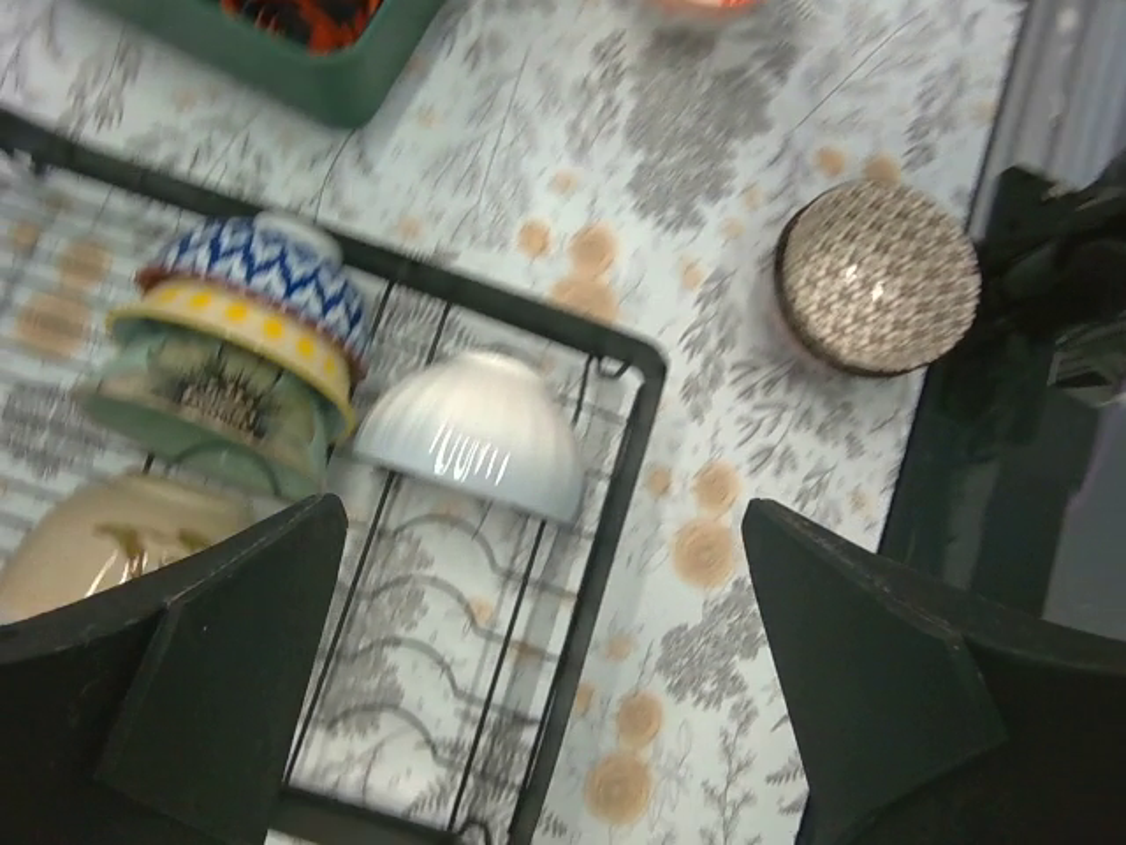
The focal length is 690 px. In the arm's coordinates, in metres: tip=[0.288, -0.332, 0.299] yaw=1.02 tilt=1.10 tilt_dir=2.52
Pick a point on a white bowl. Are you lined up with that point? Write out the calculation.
White bowl: pixel (470, 423)
Going straight down, the gripper lands at: (482, 556)
Offset right in the picture ≈ -0.012 m
Offset up in the picture ≈ 0.052 m
Picture right, in the arm's axes = (cos(yaw), sin(yaw)) = (cos(1.02), sin(1.02)) = (0.523, 0.852)
Picture up, in the arm's axes = (-sin(yaw), cos(yaw)) = (-0.852, 0.523)
Move = offset right · picture right + offset up · picture up = -0.012 · (0.523, 0.852) + 0.052 · (-0.852, 0.523) = (-0.051, 0.017) m
Goal = tip + move = (0.288, -0.332) + (-0.051, 0.017) = (0.237, -0.315) m
Length of the move = √((-0.051)² + 0.017²) = 0.054 m
Lined up (within 0.02 m)? 0.054 ≥ 0.02, so no
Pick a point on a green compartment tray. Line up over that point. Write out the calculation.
Green compartment tray: pixel (342, 87)
Going straight down, the gripper lands at: (482, 556)
Offset right in the picture ≈ -0.089 m
Offset up in the picture ≈ 0.256 m
Picture right, in the arm's axes = (cos(yaw), sin(yaw)) = (cos(1.02), sin(1.02)) = (0.523, 0.852)
Picture up, in the arm's axes = (-sin(yaw), cos(yaw)) = (-0.852, 0.523)
Move = offset right · picture right + offset up · picture up = -0.089 · (0.523, 0.852) + 0.256 · (-0.852, 0.523) = (-0.265, 0.058) m
Goal = tip + move = (0.288, -0.332) + (-0.265, 0.058) = (0.023, -0.274) m
Length of the move = √((-0.265)² + 0.058²) = 0.271 m
Already lined up (within 0.02 m)? 0.271 ≥ 0.02, so no
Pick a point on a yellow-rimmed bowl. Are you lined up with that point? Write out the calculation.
Yellow-rimmed bowl: pixel (189, 303)
Going straight down, the gripper lands at: (482, 556)
Offset right in the picture ≈ -0.133 m
Offset up in the picture ≈ 0.099 m
Picture right, in the arm's axes = (cos(yaw), sin(yaw)) = (cos(1.02), sin(1.02)) = (0.523, 0.852)
Picture up, in the arm's axes = (-sin(yaw), cos(yaw)) = (-0.852, 0.523)
Move = offset right · picture right + offset up · picture up = -0.133 · (0.523, 0.852) + 0.099 · (-0.852, 0.523) = (-0.154, -0.062) m
Goal = tip + move = (0.288, -0.332) + (-0.154, -0.062) = (0.134, -0.394) m
Length of the move = √((-0.154)² + (-0.062)²) = 0.166 m
Lined up (within 0.02 m)? 0.166 ≥ 0.02, so no
